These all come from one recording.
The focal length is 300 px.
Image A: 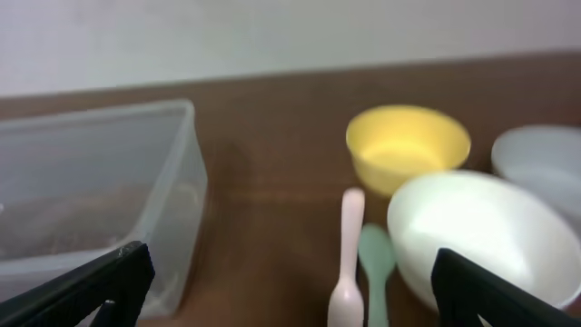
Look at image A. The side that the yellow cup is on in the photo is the right.
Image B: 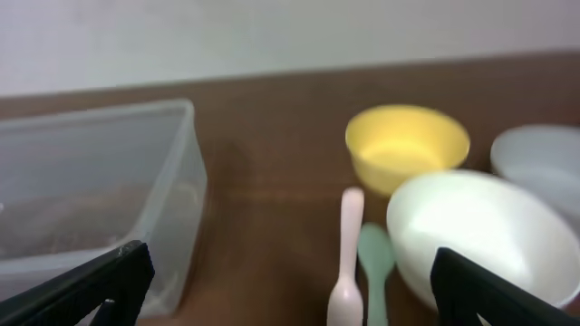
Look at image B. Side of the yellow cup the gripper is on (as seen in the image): left
